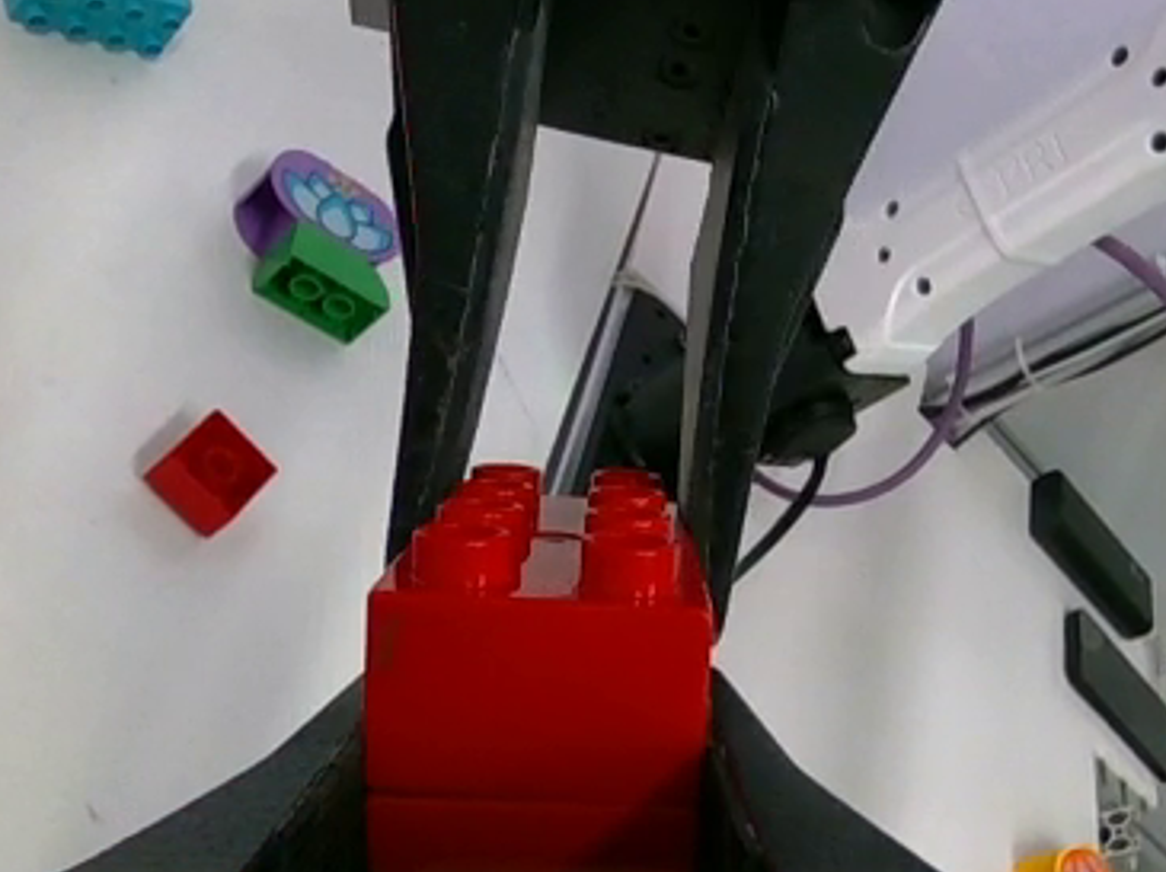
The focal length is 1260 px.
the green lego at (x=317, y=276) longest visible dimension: 51mm
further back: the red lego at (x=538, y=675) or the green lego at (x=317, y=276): the green lego
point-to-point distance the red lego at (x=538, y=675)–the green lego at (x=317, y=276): 427mm
